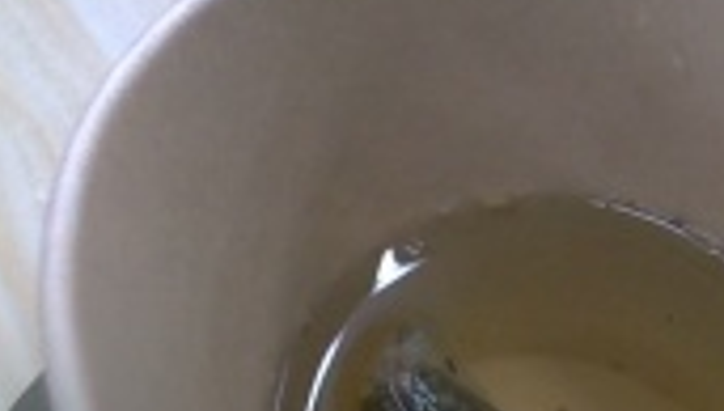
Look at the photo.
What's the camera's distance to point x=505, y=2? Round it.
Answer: 0.08m
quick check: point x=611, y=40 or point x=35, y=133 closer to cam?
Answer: point x=611, y=40
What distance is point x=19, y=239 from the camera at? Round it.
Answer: 0.18m
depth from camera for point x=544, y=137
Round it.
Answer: 0.09m
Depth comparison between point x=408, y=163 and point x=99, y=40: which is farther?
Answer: point x=99, y=40
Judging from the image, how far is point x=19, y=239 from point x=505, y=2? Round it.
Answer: 0.13m
